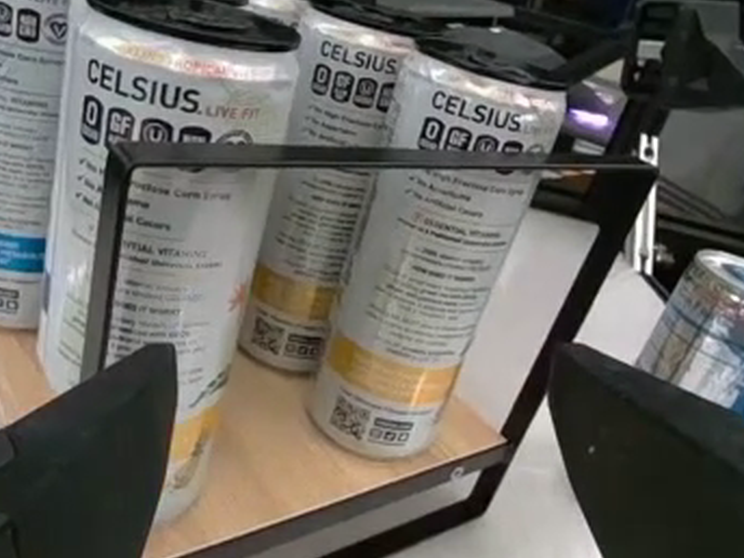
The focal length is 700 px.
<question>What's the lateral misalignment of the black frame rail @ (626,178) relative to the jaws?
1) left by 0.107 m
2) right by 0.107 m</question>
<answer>2</answer>
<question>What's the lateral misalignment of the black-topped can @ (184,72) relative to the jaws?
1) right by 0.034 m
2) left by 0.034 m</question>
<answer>2</answer>
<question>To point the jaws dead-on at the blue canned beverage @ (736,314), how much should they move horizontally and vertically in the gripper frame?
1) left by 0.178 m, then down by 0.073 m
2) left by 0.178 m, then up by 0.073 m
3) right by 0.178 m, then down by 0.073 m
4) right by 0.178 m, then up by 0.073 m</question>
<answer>3</answer>
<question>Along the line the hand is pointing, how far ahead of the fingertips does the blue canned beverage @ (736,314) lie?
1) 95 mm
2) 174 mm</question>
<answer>2</answer>
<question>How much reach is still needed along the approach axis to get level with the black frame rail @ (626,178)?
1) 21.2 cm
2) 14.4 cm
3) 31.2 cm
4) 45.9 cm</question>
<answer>2</answer>
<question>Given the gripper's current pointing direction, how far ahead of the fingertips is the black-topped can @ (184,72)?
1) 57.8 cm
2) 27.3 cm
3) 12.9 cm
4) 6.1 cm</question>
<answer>4</answer>
